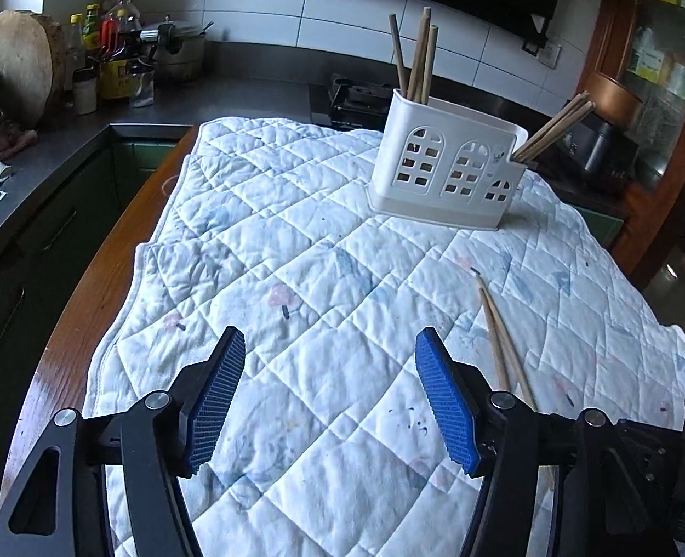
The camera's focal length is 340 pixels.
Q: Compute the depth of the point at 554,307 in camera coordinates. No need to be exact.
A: That's 34 centimeters.
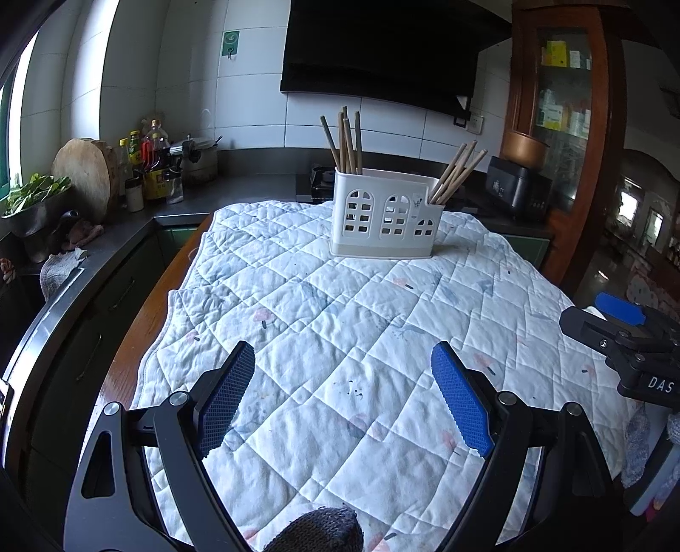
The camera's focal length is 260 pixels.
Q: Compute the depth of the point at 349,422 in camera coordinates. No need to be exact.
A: That's 20 centimeters.
